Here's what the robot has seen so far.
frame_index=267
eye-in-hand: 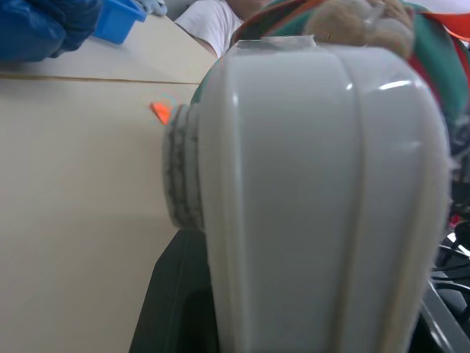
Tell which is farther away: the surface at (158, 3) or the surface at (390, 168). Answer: the surface at (158, 3)
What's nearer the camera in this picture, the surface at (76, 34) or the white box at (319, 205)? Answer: the white box at (319, 205)
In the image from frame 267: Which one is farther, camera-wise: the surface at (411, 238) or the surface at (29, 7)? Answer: the surface at (29, 7)
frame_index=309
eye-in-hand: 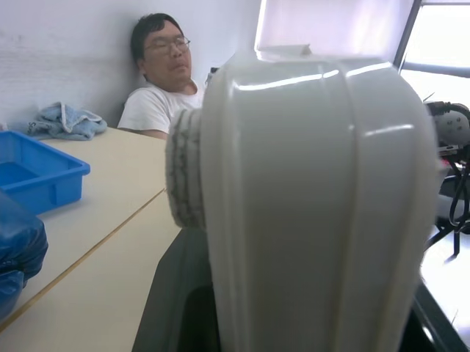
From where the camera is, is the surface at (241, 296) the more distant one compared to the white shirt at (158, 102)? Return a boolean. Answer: false
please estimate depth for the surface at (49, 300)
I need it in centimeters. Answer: roughly 29.7 centimeters
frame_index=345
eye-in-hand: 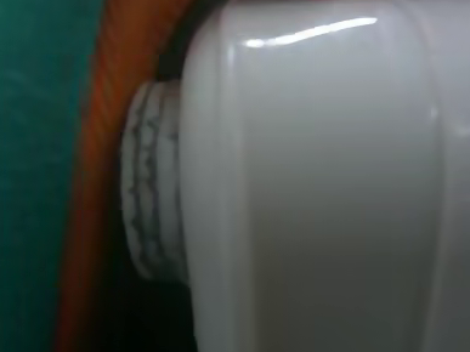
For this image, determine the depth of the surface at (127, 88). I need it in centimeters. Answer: roughly 6.2 centimeters
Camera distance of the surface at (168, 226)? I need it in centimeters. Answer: roughly 5.9 centimeters
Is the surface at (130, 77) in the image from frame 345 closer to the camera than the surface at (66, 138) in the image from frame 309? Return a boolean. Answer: true
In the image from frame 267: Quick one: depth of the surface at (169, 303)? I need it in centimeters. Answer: roughly 5.9 centimeters
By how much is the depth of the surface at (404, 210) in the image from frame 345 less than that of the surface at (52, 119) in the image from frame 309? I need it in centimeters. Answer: 68.2 centimeters
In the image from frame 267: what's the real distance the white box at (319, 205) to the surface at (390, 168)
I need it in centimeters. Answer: roughly 1.4 centimeters
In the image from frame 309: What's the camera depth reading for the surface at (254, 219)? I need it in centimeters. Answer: roughly 5.3 centimeters
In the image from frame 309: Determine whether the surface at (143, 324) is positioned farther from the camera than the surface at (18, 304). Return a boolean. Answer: false
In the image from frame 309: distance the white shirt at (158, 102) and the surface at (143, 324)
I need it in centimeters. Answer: roughly 102.9 centimeters
